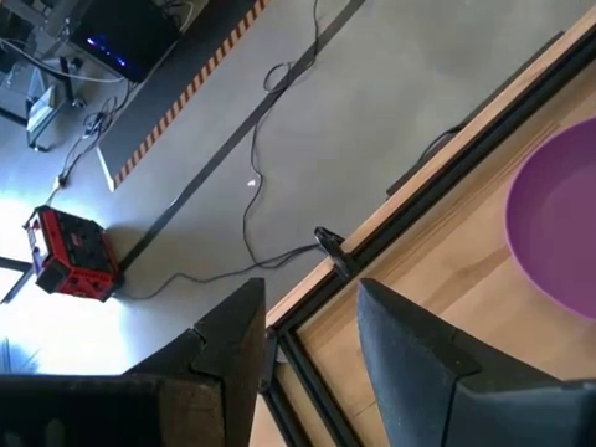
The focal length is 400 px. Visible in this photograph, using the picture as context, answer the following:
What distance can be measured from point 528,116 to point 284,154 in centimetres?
140.9

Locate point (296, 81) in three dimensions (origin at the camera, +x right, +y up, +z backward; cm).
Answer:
(-1.1, 66.9, -189.9)

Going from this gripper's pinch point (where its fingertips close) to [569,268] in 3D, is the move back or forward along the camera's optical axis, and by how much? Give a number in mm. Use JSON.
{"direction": "forward", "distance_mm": 271}

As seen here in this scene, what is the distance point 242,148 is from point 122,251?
3.123 feet

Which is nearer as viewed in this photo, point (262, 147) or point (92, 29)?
point (262, 147)

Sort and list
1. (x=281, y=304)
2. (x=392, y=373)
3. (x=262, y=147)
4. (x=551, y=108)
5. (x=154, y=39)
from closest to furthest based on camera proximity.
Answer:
(x=392, y=373) < (x=551, y=108) < (x=281, y=304) < (x=262, y=147) < (x=154, y=39)

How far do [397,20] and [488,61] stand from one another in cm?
46.0

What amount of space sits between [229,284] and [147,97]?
152.5 cm

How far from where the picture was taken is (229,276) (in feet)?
5.798

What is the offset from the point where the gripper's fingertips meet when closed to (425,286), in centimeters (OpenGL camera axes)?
(13.5, -4.9, -33.9)

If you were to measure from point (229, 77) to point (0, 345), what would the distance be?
246.3 centimetres

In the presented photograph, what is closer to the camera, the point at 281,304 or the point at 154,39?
the point at 281,304

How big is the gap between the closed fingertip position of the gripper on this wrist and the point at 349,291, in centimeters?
39.4

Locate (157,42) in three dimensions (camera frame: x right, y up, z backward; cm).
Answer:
(-91.1, 116.6, -255.2)

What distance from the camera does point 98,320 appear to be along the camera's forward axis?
7.179 ft

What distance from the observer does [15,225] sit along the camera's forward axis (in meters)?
3.142

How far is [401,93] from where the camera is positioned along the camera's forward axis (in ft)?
5.157

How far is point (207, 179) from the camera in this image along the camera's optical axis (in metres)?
2.031

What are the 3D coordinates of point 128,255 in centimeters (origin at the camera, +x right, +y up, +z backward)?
(-95.3, -17.8, -221.1)

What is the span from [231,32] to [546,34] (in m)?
1.594

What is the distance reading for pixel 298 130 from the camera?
179.8 cm

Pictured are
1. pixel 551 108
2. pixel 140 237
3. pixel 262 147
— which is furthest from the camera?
pixel 140 237

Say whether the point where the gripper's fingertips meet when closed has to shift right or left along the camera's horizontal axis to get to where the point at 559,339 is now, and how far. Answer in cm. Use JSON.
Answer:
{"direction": "right", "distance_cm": 23.2}

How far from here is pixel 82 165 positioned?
2.791 m

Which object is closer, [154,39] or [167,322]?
[167,322]

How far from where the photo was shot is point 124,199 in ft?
7.837

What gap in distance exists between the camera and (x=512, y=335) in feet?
1.284
